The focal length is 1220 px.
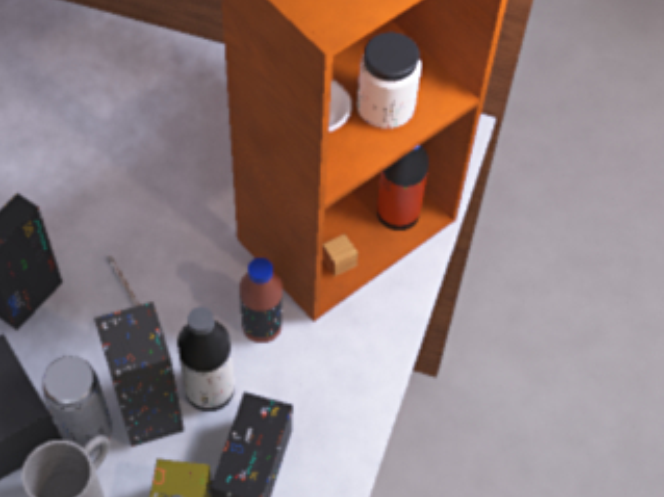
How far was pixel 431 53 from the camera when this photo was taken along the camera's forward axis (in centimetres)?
150.0

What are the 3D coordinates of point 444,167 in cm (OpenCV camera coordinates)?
(14.6, -10.5, 162.9)

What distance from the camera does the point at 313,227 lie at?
1428 millimetres

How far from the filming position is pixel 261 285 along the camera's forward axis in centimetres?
148.9

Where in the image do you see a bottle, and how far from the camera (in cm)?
(402, 190), 159.7 cm

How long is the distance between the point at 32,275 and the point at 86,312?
97 mm

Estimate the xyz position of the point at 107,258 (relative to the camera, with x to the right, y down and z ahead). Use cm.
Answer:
(-30.4, 1.4, 164.2)

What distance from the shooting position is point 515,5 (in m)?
1.607

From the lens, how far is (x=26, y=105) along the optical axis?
1.785m

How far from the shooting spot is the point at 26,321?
5.234 feet

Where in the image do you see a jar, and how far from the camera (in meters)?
(75,400), 1.377 meters

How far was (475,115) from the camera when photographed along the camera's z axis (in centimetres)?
149.8

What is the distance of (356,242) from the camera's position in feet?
5.476
